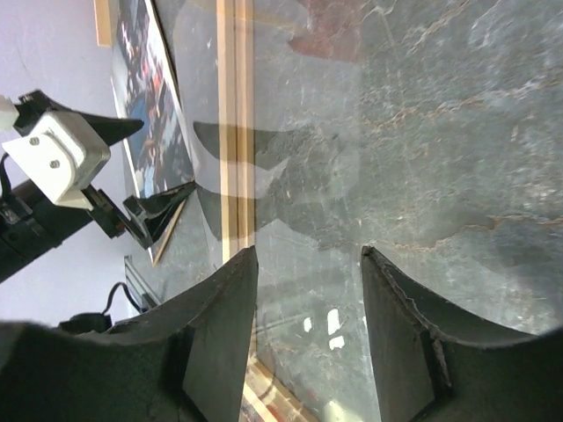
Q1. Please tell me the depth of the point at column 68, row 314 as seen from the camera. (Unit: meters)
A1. 0.871

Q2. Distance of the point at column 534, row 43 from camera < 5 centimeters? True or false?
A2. false

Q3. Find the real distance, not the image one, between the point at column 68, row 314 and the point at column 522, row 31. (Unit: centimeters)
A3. 97.2

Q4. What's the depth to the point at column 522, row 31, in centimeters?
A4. 12.4

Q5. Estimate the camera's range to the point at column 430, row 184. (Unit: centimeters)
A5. 16.4

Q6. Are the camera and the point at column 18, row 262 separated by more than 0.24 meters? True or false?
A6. true

